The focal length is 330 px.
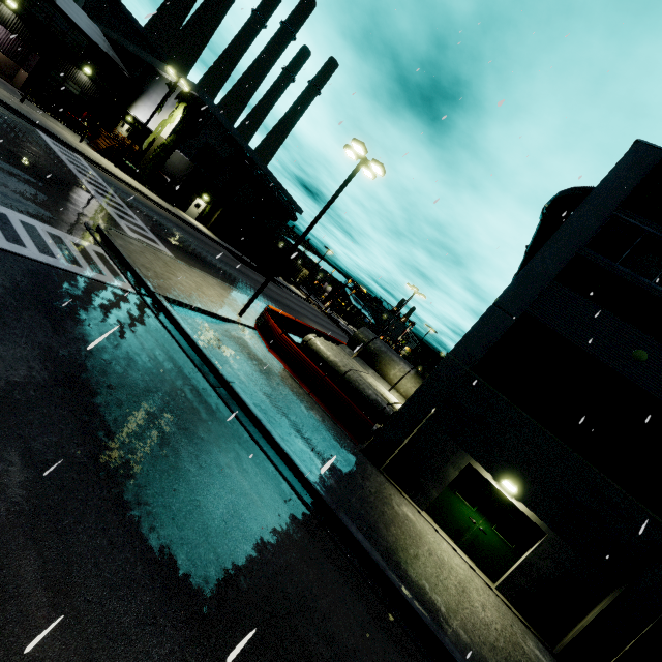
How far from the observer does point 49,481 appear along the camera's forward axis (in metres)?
4.25

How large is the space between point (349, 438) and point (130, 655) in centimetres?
1045

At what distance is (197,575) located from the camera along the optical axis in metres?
4.57

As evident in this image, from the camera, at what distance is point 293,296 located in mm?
50312

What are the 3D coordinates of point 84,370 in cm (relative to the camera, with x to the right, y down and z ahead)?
(-472, 76, 634)

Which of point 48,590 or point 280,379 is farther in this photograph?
point 280,379

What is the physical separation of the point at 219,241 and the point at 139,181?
32.6ft

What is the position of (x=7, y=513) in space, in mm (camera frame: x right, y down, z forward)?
(-3588, 2026, 3674)

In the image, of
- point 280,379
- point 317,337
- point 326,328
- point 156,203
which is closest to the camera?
point 280,379

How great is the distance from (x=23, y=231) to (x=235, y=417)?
7856mm

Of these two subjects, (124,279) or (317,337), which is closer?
(124,279)

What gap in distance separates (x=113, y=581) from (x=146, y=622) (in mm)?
588

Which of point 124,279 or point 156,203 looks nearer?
point 124,279

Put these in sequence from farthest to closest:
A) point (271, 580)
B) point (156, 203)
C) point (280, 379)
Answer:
point (156, 203)
point (280, 379)
point (271, 580)

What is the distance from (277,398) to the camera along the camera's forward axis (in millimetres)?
12266

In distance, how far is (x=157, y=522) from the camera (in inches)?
189

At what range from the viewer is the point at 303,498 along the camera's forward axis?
25.5ft

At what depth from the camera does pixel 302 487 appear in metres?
8.10

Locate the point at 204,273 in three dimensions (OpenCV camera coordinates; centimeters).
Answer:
(-734, -333, 1917)

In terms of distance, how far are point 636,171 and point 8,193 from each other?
2094 centimetres

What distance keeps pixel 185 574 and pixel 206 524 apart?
901 mm

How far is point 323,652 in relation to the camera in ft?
16.2

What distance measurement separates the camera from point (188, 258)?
21219mm
